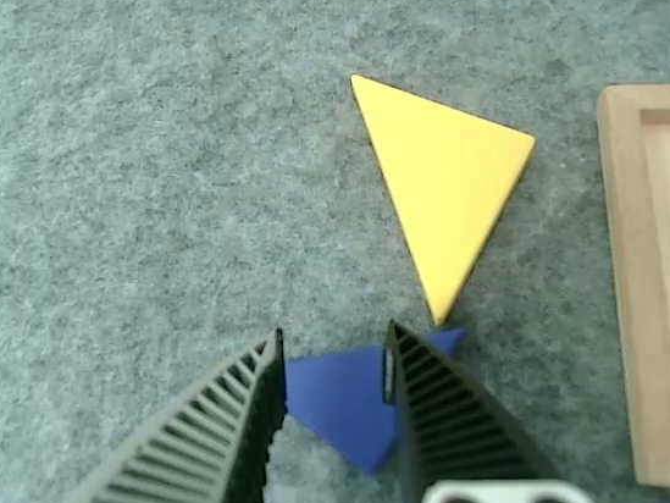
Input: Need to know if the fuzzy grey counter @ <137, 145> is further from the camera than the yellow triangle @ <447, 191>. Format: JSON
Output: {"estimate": true}
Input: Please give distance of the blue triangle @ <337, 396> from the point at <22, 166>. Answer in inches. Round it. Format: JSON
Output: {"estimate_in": 6}
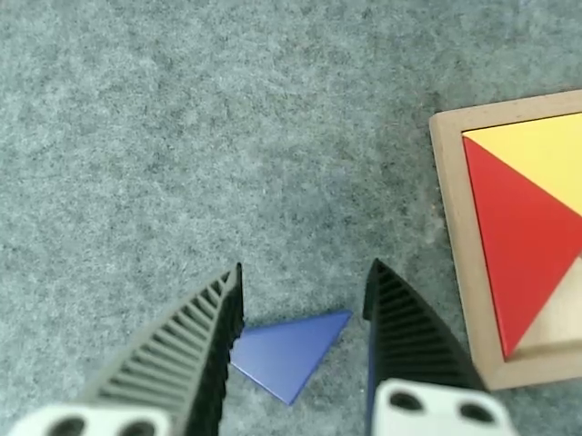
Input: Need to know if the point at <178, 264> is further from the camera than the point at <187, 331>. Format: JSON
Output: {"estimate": true}
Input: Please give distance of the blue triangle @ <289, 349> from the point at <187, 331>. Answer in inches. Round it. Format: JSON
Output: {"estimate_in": 4}
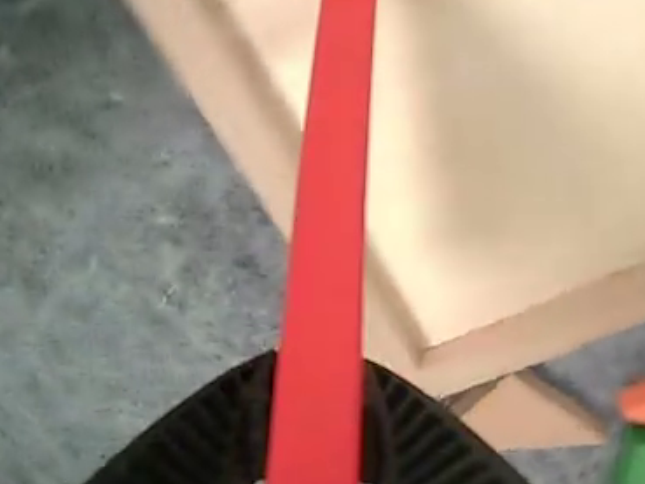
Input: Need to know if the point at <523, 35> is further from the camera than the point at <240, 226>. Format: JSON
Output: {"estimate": false}
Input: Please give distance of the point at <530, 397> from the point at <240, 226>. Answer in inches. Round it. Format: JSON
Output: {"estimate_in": 3}
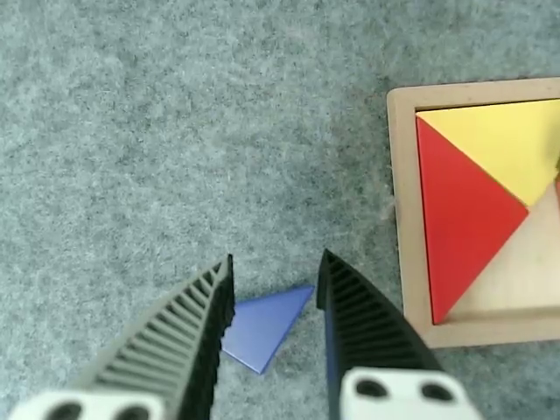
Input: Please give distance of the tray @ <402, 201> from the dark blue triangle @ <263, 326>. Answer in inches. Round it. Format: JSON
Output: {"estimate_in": 3}
